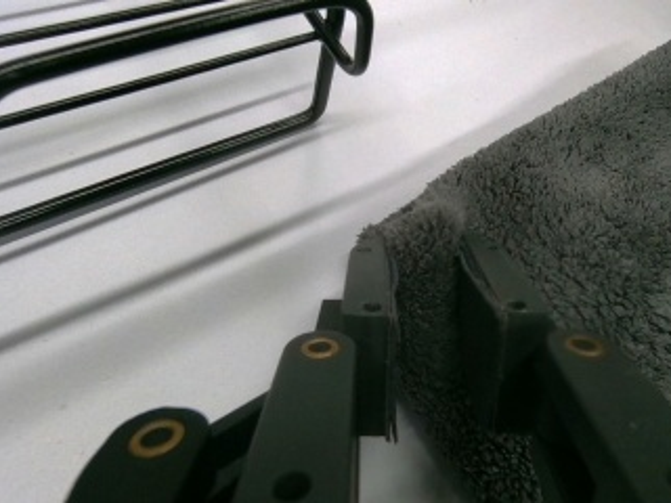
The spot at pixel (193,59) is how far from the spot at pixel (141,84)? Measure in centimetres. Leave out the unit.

1.8

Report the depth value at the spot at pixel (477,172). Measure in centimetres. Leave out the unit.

10.4

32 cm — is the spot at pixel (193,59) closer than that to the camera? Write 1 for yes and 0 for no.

1

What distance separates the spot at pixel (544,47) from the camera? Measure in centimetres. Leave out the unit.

16.6

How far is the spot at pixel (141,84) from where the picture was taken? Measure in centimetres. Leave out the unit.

13.4

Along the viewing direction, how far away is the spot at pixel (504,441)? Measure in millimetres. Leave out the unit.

80

